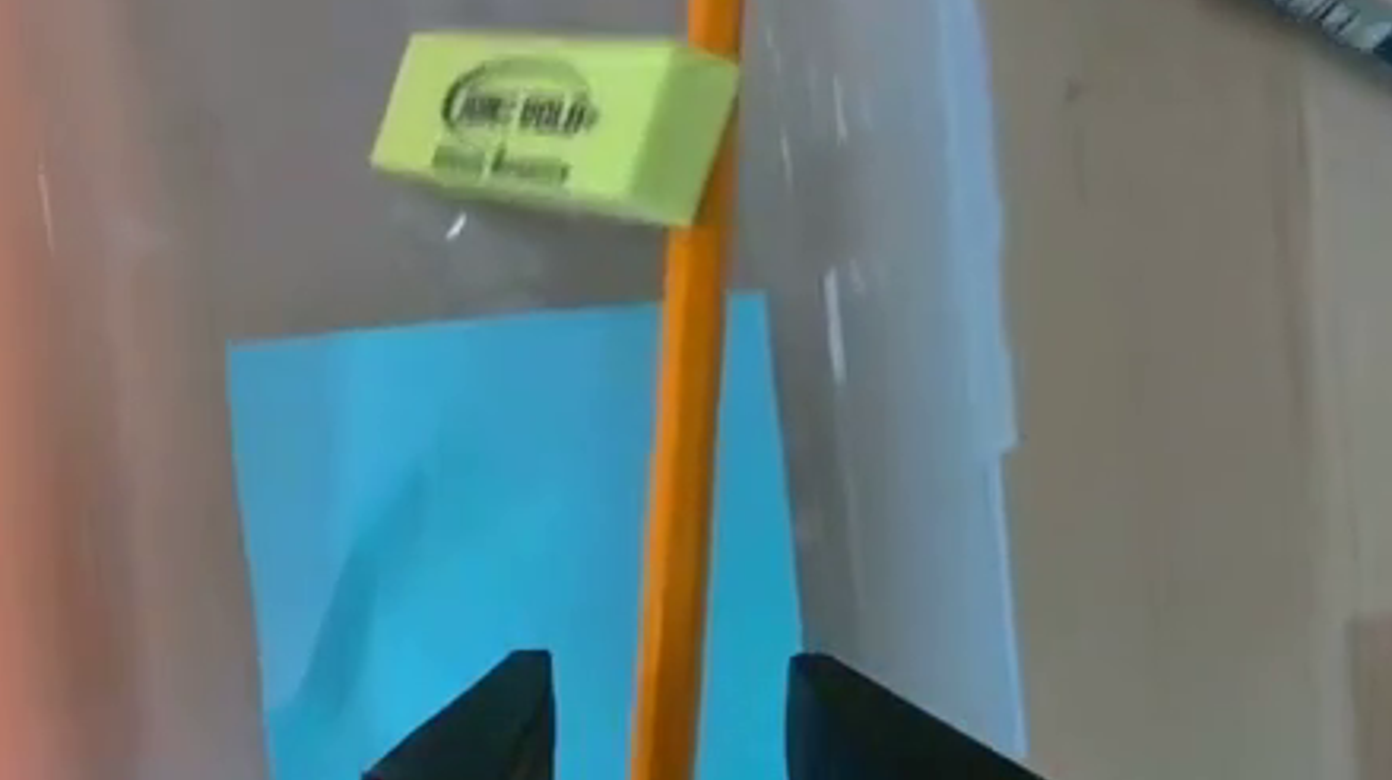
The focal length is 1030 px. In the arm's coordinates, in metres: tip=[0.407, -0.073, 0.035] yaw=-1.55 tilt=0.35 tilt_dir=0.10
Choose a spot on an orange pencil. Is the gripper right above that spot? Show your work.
Orange pencil: pixel (680, 550)
Spot straight below the gripper: (688, 704)
Error right in the image ≈ -0.001 m
Error up in the image ≈ 0.017 m
Image right, in the arm's axes = (cos(yaw), sin(yaw)) = (cos(-1.55), sin(-1.55)) = (0.021, -1.000)
Image up, in the arm's axes = (-sin(yaw), cos(yaw)) = (1.000, 0.021)
Move = error right × image right + error up × image up = -0.001 × (0.021, -1.000) + 0.017 × (1.000, 0.021) = (0.017, 0.001) m
Target = tip + move = (0.407, -0.073) + (0.017, 0.001) = (0.424, -0.072) m
Distance to move = √(0.017² + 0.001²) = 0.017 m
Lined up (within 0.02 m)? 0.017 < 0.02, so yes
